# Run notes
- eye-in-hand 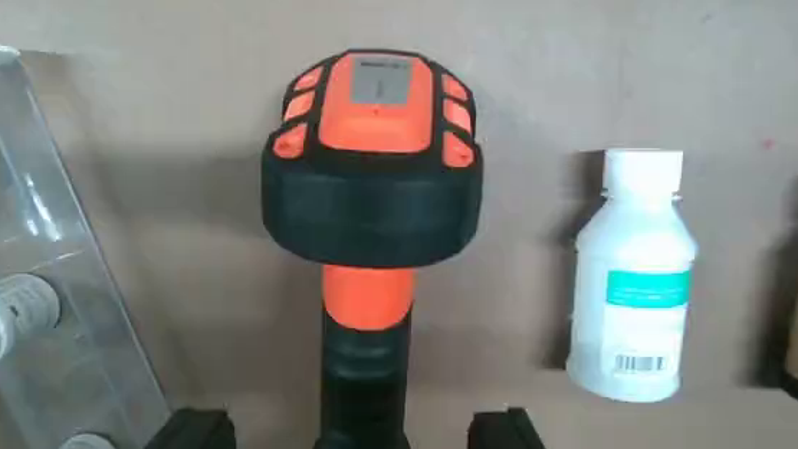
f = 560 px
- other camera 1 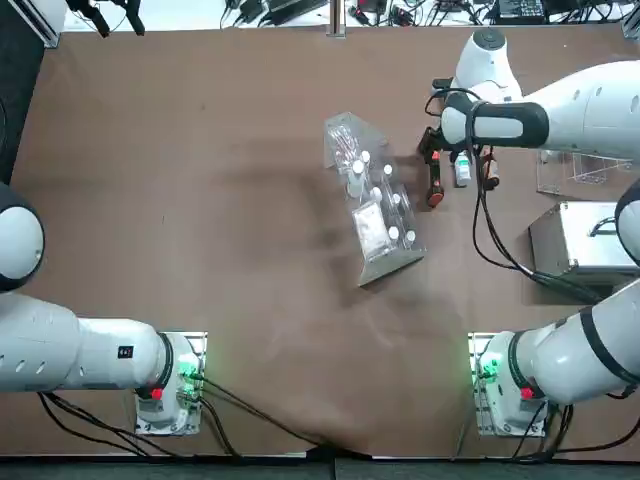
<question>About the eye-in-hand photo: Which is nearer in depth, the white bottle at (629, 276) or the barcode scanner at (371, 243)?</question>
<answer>The barcode scanner</answer>
